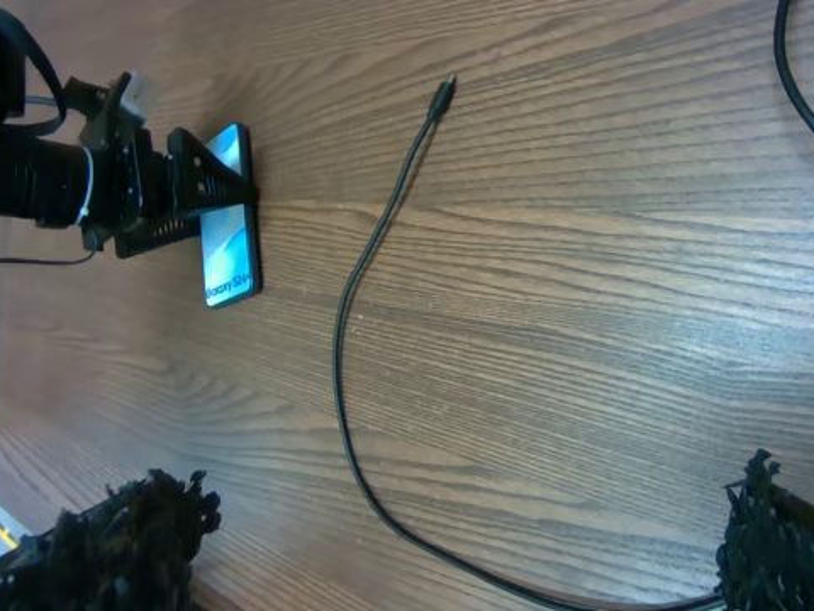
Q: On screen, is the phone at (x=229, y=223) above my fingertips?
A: Yes.
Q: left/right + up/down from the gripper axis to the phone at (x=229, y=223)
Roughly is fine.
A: You'd move 0.21 m left and 0.06 m down.
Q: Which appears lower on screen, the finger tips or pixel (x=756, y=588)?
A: Pixel (x=756, y=588) is lower in the 2D image.
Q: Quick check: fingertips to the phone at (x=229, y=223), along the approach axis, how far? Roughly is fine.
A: Roughly 0.39 m ahead of the tips.
